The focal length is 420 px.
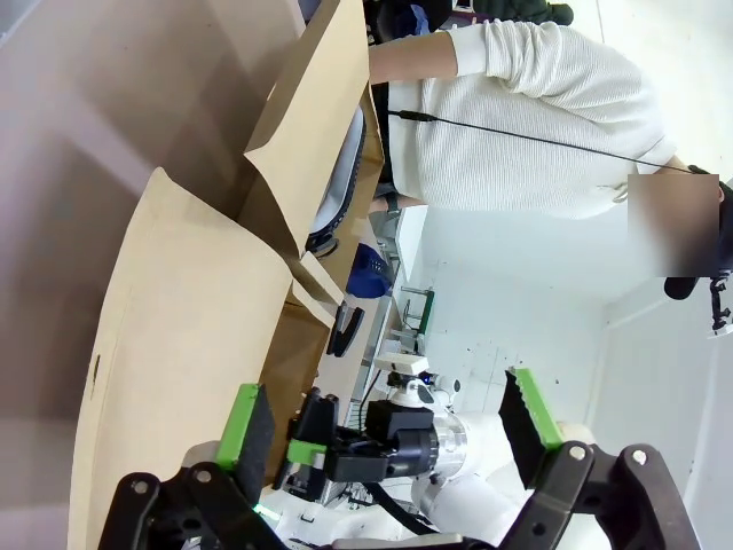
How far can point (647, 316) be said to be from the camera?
290.3 centimetres

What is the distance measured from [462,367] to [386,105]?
314.4cm

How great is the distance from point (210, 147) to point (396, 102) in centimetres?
54.3

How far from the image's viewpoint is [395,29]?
6.715 ft

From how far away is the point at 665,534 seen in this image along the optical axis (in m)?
0.061

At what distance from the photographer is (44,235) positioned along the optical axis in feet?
0.656

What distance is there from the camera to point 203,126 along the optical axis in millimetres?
326

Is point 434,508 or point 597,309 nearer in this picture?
point 434,508

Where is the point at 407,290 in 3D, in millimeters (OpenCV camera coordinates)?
(230, 53, 2333)

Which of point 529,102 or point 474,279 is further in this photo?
point 474,279

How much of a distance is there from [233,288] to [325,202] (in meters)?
0.176

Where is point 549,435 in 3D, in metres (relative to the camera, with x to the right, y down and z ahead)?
(0.052, 0.044, 0.104)

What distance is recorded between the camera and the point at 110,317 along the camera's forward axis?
0.186 metres

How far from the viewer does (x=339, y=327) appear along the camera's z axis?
0.881 meters

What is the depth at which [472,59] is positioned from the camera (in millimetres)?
657

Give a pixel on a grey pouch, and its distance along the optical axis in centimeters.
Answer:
(340, 183), 45.3 centimeters

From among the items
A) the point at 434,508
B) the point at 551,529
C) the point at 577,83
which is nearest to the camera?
the point at 551,529

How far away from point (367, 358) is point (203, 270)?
1818mm
